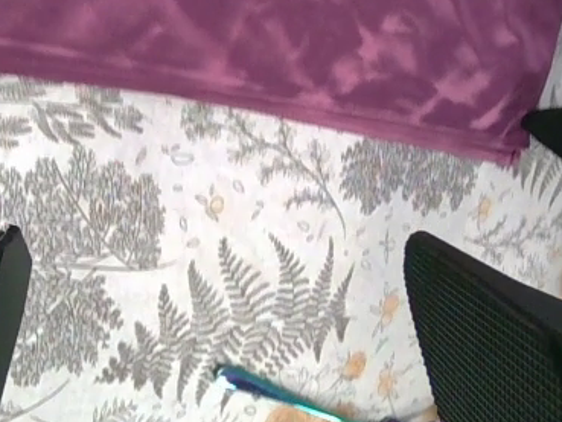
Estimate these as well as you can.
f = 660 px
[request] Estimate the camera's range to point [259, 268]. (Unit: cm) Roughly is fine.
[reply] The estimated depth of point [259, 268] from the camera is 35 centimeters.
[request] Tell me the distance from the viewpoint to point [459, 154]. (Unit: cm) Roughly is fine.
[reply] The distance from the camera to point [459, 154] is 41 centimeters.
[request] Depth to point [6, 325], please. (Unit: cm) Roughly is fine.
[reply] Measured from the camera, point [6, 325] is 13 centimeters away.
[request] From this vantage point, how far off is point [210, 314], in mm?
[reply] From the viewpoint of this photo, point [210, 314] is 336 millimeters away.
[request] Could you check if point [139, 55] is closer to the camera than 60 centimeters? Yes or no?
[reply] Yes
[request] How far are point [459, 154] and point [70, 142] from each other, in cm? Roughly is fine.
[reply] As the crow flies, point [459, 154] to point [70, 142] is 25 centimeters.
